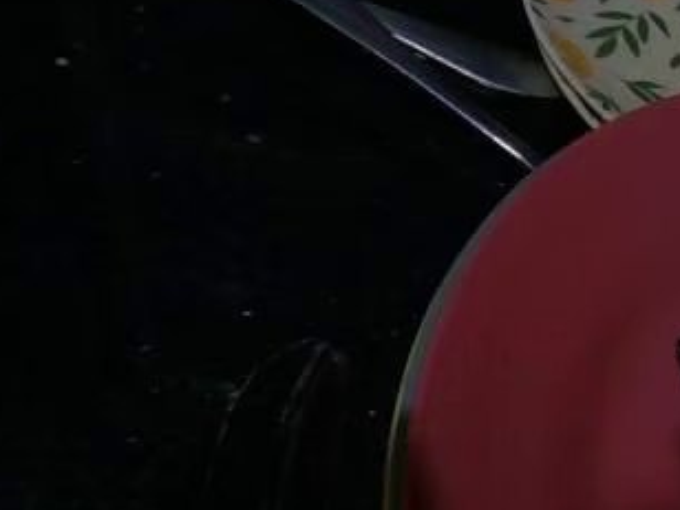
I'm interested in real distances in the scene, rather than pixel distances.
**Question:** Any idea how far the point at [553, 47] is from the point at [3, 255]?
**Answer:** Approximately 14.9 centimetres.

**Question:** Any idea how far the point at [647, 345] is from the point at [544, 100]?
**Answer:** Approximately 11.1 centimetres.

**Question:** Any idea how far the point at [385, 182] is from the point at [537, 49]?
**Answer:** Approximately 7.8 centimetres.

**Question:** Is the point at [537, 49] or the point at [647, 345] the nearer one?
**Answer:** The point at [647, 345] is nearer the lens.

**Question:** Is the point at [3, 255] more in the foreground than the point at [553, 47]?
**Answer:** yes

**Question:** Find the depth of the point at [385, 182].
**Answer:** Somewhere near 22.1 centimetres.

**Question:** Estimate the distance between the camera and the point at [360, 98].
**Answer:** 24.1 centimetres or so.

